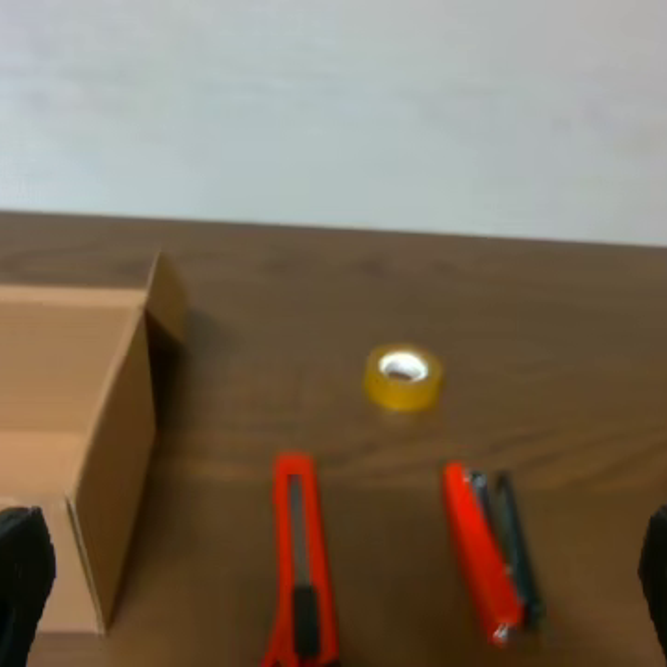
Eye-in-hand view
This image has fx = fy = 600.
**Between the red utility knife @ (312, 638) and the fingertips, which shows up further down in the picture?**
The red utility knife @ (312, 638).

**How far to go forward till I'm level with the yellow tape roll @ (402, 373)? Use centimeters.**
Approx. 32.6 cm.

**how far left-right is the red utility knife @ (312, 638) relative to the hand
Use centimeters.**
Left by 1.1 cm.

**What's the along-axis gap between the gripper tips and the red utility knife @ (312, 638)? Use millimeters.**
Approx. 124 mm.

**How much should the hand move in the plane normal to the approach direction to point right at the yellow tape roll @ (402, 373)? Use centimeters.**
Right by 5.0 cm, down by 14.5 cm.

